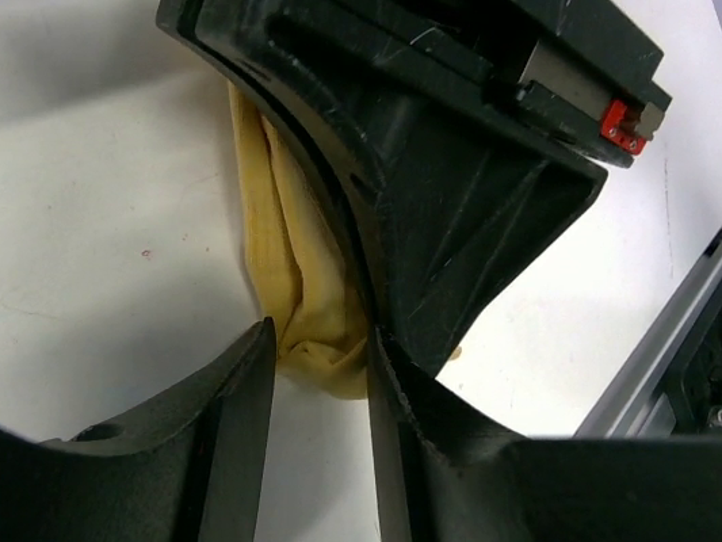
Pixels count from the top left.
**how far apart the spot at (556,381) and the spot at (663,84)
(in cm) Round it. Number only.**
27

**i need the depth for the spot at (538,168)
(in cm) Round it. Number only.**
12

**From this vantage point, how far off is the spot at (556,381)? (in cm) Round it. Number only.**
25

